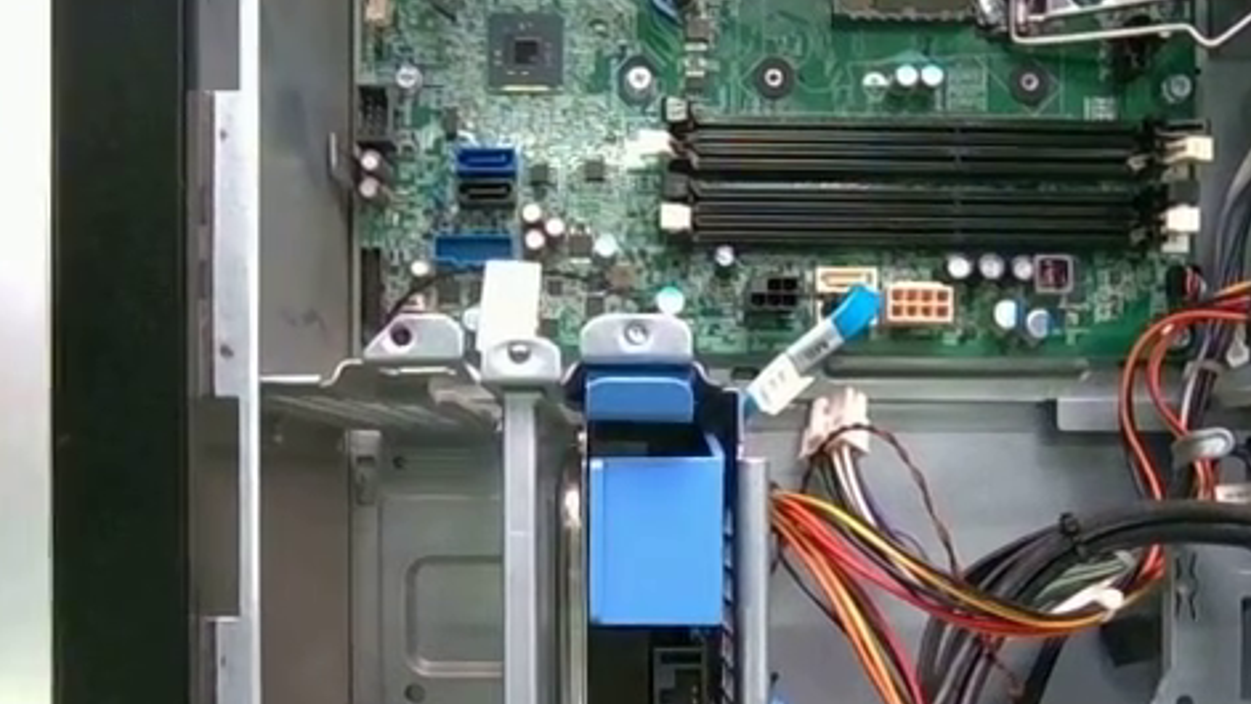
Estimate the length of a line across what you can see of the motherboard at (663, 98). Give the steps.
True size ≈ 24.1 cm
Edge pixels: (357, 98), (1193, 98)
Size in the image = 1193 - 357 = 836 px
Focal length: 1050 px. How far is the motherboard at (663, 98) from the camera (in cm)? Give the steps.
Distance from the camera = focal length * true size / size in the image = 1050 * 24.1 / 836 = 30.3 cm
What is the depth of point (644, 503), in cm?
16.3
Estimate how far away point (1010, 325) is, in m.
0.297
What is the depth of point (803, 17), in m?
0.302
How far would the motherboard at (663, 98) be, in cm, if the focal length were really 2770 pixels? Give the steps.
Distance from the camera = focal length * true size / size in the image = 2770 * 24.1 / 836 = 79.9 cm
